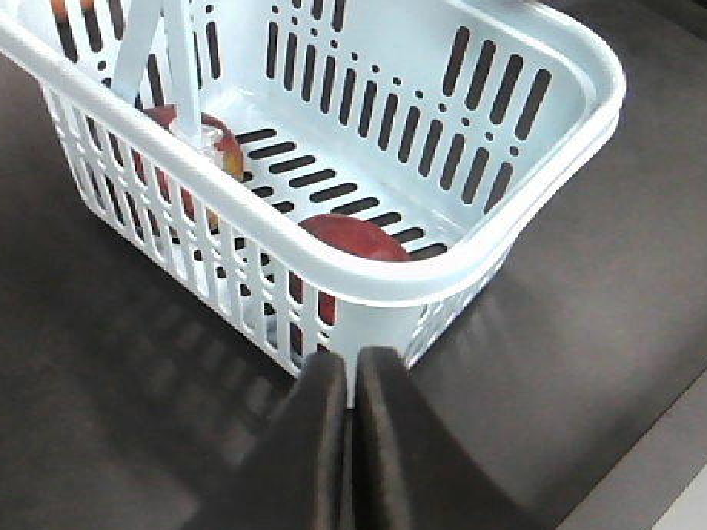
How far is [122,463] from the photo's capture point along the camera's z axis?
367 millimetres

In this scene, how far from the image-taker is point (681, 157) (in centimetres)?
53.8

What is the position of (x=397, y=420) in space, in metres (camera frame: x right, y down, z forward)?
(0.005, 0.019, 0.093)

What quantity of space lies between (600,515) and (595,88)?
0.185 metres

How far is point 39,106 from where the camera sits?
0.509 metres

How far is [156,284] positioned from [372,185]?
15.2cm

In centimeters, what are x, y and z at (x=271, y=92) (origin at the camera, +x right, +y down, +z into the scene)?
(-5.7, -11.8, 51.5)

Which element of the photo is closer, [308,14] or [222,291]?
[222,291]

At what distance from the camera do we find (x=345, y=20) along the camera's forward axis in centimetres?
43.9

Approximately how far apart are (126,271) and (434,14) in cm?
22.3

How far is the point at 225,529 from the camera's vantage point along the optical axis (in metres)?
0.071

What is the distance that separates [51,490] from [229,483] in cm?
31.3

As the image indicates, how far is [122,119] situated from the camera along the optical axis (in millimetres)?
298

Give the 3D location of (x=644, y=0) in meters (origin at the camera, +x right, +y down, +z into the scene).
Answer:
(0.258, -0.234, 0.662)

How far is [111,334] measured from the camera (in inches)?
16.04

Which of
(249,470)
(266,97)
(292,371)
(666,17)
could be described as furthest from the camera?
(666,17)

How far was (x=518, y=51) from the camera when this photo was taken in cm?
37.7

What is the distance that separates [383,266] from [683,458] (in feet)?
0.525

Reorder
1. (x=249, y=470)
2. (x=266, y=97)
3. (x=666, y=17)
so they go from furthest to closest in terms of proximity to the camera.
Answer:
(x=666, y=17) > (x=266, y=97) > (x=249, y=470)

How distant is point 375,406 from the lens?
97 millimetres

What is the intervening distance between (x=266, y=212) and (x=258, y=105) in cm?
26.5

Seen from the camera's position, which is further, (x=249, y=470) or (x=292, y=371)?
(x=292, y=371)
